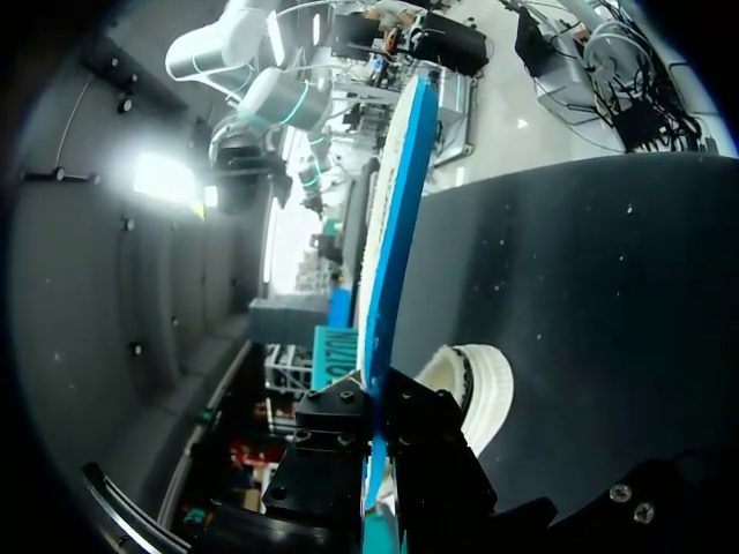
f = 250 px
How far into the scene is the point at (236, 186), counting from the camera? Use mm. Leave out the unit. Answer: 285
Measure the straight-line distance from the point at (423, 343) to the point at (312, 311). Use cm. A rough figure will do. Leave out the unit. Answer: 162
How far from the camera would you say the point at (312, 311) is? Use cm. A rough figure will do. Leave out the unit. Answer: 186
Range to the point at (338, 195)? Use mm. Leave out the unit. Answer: 4926
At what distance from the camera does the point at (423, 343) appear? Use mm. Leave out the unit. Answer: 347
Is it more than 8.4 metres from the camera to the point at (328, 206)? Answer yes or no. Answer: No
